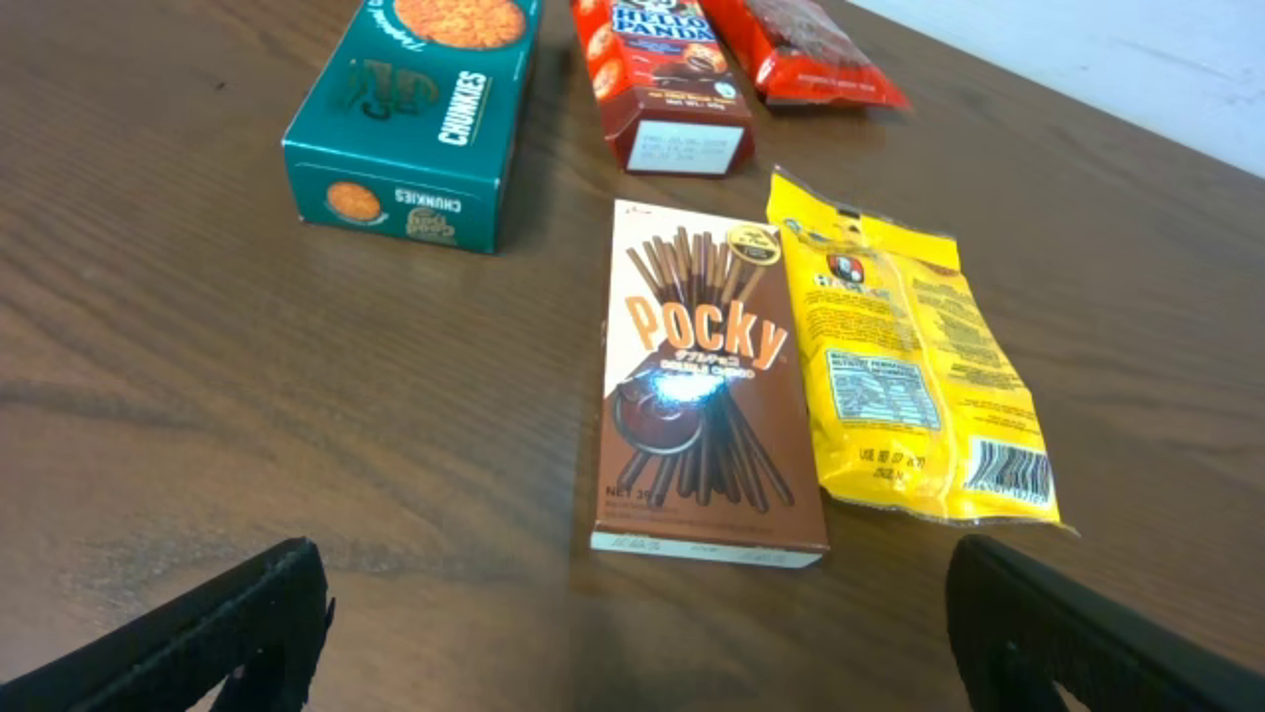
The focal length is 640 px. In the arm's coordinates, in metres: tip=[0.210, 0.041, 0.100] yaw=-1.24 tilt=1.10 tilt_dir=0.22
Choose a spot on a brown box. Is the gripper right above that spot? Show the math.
Brown box: at (708, 495)
Where the gripper would land: (540, 710)
Error right in the image: about 0.046 m
Error up in the image: about 0.060 m
Image right, in the arm's axes = (cos(yaw), sin(yaw)) = (cos(-1.24), sin(-1.24)) = (0.325, -0.946)
Image up, in the arm's axes = (-sin(yaw), cos(yaw)) = (0.946, 0.325)
Move = error right * image right + error up * image up = 0.046 * (0.325, -0.946) + 0.060 * (0.946, 0.325) = (0.072, -0.024) m
Target = tip + move = (0.210, 0.041) + (0.072, -0.024) = (0.282, 0.017) m
Distance to move = sqrt(0.072^2 + (-0.024)^2) = 0.076 m
Lined up (within 0.02 m)? 0.076 >= 0.02, so no
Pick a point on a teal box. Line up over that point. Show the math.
Teal box: at (398, 145)
Where the gripper would land: (540, 710)
Error right in the image: about -0.076 m
Error up in the image: about 0.177 m
Image right, in the arm's axes = (cos(yaw), sin(yaw)) = (cos(-1.24), sin(-1.24)) = (0.325, -0.946)
Image up, in the arm's axes = (-sin(yaw), cos(yaw)) = (0.946, 0.325)
Move = error right * image right + error up * image up = -0.076 * (0.325, -0.946) + 0.177 * (0.946, 0.325) = (0.143, 0.129) m
Target = tip + move = (0.210, 0.041) + (0.143, 0.129) = (0.353, 0.170) m
Distance to move = sqrt(0.143^2 + 0.129^2) = 0.193 m
Already lined up (within 0.02 m)? 0.193 >= 0.02, so no
